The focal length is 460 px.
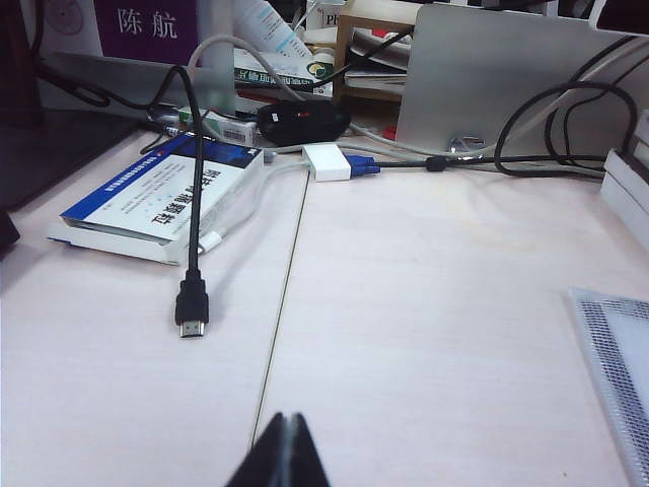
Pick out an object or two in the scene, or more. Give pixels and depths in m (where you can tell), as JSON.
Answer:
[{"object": "file bag", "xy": [618, 365], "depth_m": 0.301}, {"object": "black cable plug", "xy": [193, 310]}, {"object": "blue-and-white box", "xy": [163, 199], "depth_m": 0.376}]

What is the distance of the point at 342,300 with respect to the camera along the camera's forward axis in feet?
1.081

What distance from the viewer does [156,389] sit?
0.255 metres

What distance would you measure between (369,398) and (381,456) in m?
0.035

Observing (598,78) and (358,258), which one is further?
(598,78)

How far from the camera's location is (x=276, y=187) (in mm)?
459

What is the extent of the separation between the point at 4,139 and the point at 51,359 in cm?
30.9

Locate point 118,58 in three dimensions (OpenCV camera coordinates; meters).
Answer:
(-0.238, -0.206, 0.512)

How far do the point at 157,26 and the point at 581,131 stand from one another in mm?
484

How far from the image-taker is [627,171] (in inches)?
18.42

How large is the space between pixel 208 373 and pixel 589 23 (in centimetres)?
35.7

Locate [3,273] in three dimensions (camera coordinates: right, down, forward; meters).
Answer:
(-0.227, 0.020, 0.319)

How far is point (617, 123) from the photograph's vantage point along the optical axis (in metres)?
0.520

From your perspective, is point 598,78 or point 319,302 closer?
point 319,302

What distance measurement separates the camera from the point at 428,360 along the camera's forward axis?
0.291m

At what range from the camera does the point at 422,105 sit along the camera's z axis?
21.16 inches

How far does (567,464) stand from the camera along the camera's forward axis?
240 mm

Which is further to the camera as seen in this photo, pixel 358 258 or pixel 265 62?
pixel 265 62
